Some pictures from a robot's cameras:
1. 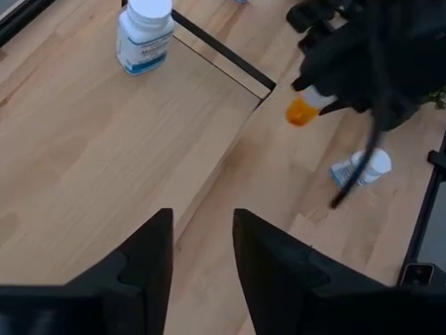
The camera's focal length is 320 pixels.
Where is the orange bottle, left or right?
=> Right.
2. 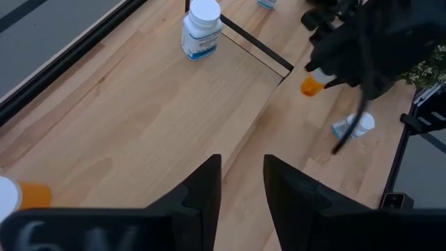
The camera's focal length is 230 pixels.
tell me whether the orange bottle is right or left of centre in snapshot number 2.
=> Right.
